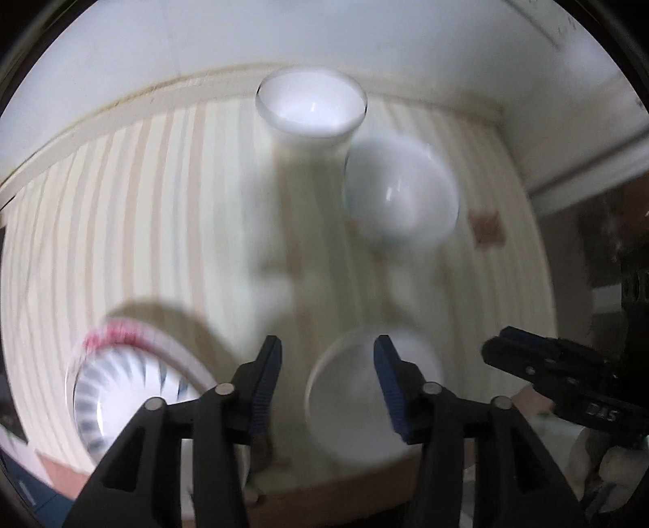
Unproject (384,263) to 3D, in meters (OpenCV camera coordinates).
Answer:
(0.065, -0.013, 0.269)

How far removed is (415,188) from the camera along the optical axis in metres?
0.268

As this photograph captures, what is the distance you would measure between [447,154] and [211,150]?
354 mm

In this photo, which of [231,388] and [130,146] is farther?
[130,146]

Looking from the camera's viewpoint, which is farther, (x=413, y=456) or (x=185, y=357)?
(x=413, y=456)

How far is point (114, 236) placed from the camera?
0.194 m

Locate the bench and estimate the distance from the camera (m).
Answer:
[162, 228], 0.213 m

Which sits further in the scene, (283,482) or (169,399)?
(283,482)

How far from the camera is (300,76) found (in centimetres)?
24.3

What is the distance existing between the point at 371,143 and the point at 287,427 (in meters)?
0.305

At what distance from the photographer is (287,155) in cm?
26.6

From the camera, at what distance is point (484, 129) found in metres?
0.379

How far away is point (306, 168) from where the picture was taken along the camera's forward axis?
26.9 centimetres

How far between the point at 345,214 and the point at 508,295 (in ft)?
0.964

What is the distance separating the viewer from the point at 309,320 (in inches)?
9.27

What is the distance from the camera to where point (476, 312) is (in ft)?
0.960

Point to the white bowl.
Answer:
(357, 400)

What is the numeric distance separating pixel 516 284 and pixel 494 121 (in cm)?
34.9

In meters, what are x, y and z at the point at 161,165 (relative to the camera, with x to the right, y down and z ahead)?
(-0.192, -0.129, 0.224)
